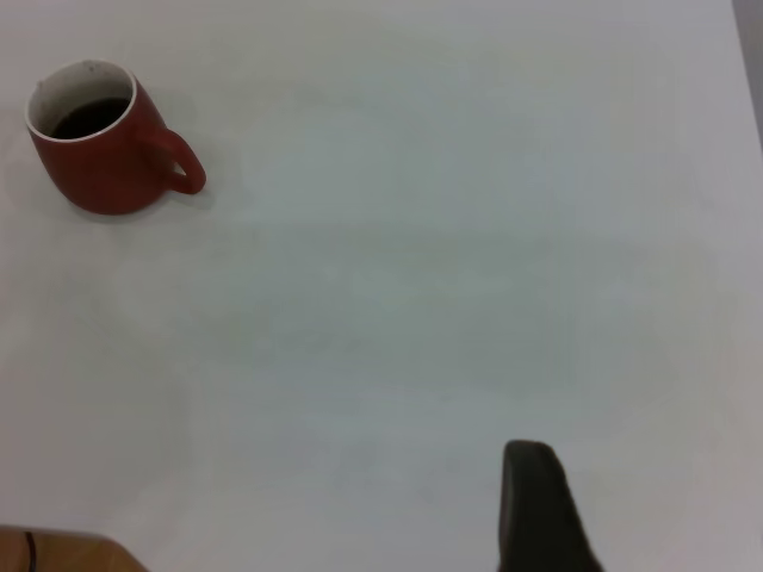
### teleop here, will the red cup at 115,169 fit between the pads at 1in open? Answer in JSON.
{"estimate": false}

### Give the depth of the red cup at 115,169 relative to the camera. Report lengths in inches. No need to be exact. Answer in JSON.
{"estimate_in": 21}

